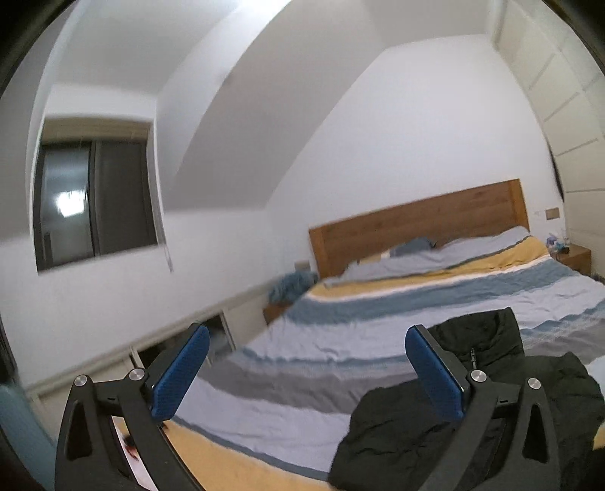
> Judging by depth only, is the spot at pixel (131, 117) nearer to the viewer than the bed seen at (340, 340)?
No
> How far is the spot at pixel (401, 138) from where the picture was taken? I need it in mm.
~1548 millimeters
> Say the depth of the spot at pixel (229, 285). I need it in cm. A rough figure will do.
~176 centimeters
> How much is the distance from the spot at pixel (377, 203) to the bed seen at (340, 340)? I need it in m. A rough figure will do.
~1.23 meters
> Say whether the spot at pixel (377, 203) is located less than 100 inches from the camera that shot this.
Yes
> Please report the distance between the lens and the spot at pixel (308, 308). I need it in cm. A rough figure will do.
~130 centimeters
